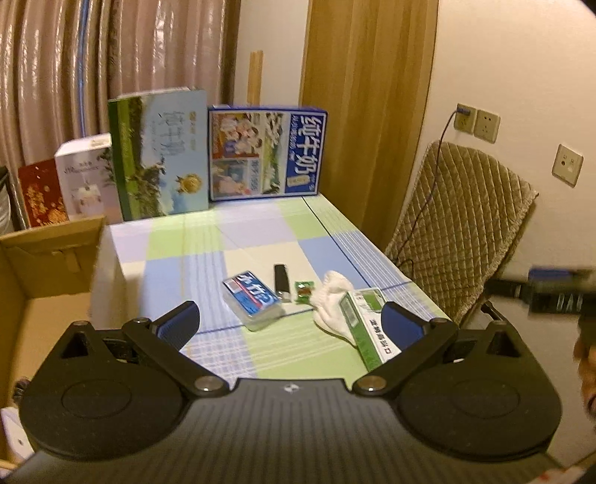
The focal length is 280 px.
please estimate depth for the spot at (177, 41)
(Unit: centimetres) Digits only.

106.7

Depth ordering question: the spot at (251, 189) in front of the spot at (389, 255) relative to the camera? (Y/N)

Y

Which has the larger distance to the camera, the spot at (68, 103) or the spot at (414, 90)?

spot at (68, 103)

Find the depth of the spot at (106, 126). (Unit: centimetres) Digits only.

111.7

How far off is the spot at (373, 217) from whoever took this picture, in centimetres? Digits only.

103.9

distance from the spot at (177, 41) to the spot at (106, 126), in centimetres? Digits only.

56.4

